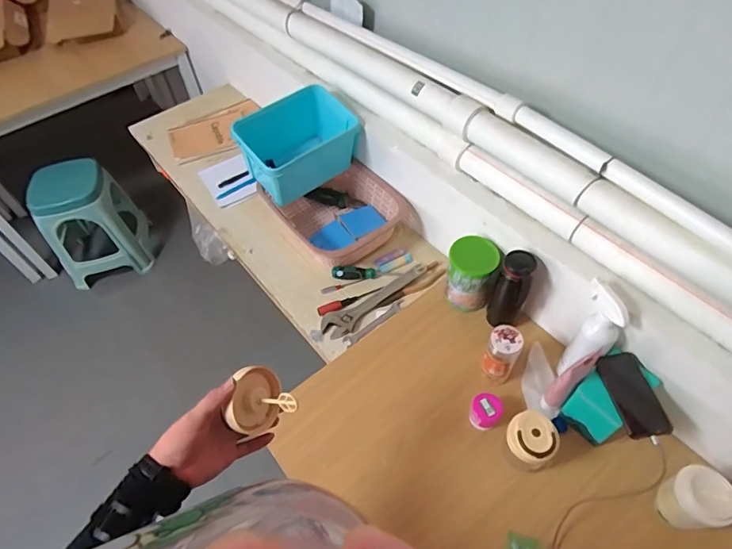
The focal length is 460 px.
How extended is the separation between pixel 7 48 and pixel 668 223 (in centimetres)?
221.6

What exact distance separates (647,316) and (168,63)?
6.203 ft

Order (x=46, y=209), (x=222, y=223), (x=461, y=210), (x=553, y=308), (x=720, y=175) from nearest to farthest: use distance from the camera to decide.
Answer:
1. (x=720, y=175)
2. (x=553, y=308)
3. (x=461, y=210)
4. (x=222, y=223)
5. (x=46, y=209)

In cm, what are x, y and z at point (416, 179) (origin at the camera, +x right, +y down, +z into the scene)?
(12.1, -22.6, 109.7)

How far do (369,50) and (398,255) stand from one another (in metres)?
0.496

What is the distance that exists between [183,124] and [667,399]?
1552 millimetres

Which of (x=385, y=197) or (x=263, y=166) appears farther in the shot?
(x=385, y=197)

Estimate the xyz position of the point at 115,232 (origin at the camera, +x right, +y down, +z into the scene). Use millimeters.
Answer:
(-1066, -177, 1952)

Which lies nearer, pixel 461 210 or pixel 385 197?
pixel 461 210

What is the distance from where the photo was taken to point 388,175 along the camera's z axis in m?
1.174

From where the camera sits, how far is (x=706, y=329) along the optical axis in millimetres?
728

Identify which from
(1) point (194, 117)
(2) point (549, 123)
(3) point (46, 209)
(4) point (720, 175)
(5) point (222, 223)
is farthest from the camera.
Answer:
(3) point (46, 209)

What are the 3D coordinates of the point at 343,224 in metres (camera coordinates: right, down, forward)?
(-0.062, -0.136, 1.235)

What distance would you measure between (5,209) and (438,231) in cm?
214.4

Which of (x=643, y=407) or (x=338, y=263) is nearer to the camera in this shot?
(x=643, y=407)

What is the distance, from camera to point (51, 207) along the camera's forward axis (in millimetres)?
1758

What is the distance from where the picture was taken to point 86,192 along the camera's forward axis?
6.008ft

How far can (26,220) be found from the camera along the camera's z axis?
2.242 meters

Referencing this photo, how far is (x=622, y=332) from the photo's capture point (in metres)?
0.812

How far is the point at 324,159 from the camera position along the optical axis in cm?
113.6

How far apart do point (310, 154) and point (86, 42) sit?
4.536 feet

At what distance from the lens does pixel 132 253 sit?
199.2 centimetres

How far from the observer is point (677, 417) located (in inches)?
31.57
